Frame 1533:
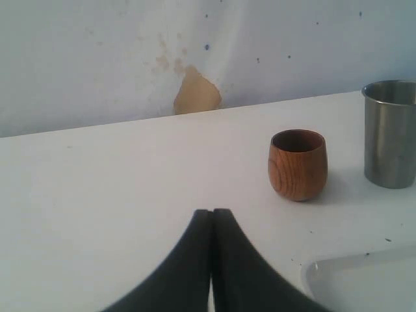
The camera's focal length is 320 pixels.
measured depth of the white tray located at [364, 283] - 30.0 centimeters.
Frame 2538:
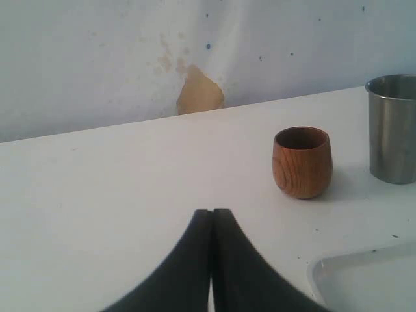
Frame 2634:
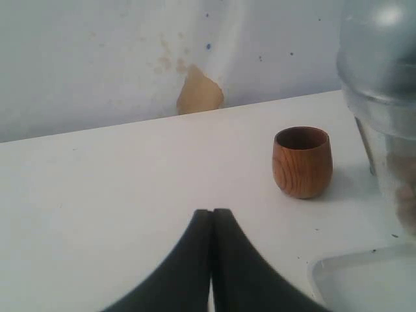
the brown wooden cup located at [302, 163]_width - 7.1 centimeters.
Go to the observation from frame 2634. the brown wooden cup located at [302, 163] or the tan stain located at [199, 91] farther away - The tan stain.
